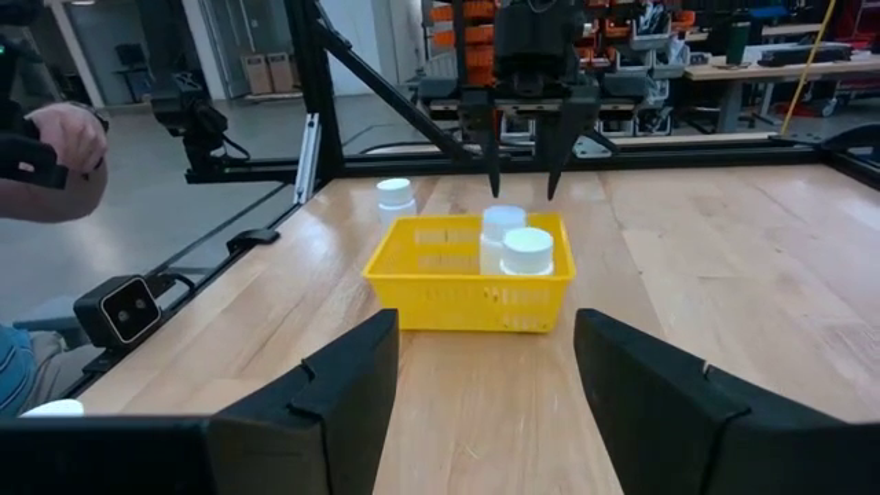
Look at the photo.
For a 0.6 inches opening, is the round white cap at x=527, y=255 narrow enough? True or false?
false
